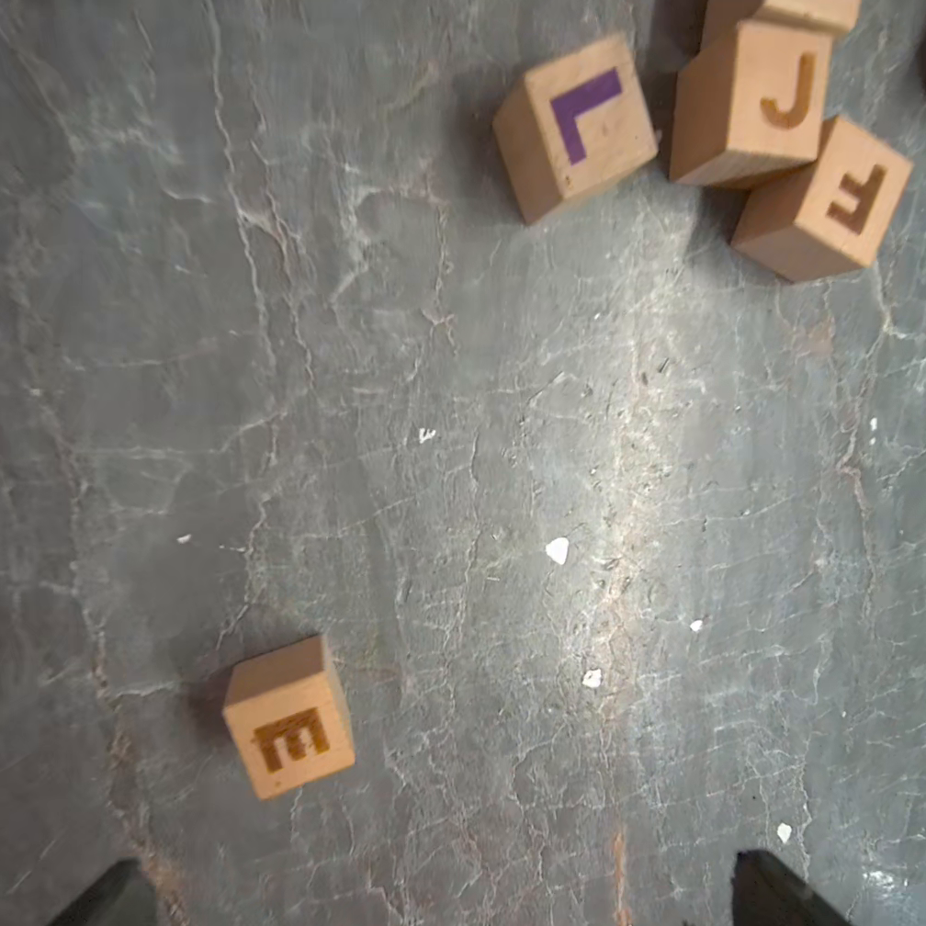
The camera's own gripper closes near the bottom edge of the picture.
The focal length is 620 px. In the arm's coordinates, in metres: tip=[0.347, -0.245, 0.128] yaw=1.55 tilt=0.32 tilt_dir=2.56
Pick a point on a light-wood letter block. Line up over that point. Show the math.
Light-wood letter block: at (570, 124)
Where the gripper would land: (383, 623)
Offset right in the picture ~ 0.048 m
Offset up in the picture ~ 0.134 m
Picture right, in the arm's axes = (cos(yaw), sin(yaw)) = (cos(1.55), sin(1.55)) = (0.021, 1.000)
Picture up, in the arm's axes = (-sin(yaw), cos(yaw)) = (-1.000, 0.021)
Move = offset right * picture right + offset up * picture up = 0.048 * (0.021, 1.000) + 0.134 * (-1.000, 0.021) = (-0.133, 0.051) m
New position = tip + move = (0.347, -0.245) + (-0.133, 0.051) = (0.214, -0.194) m
Length of the move = sqrt((-0.133)**2 + 0.051**2) = 0.142 m
Already lined up (within 0.02 m)? 0.142 >= 0.02, so no
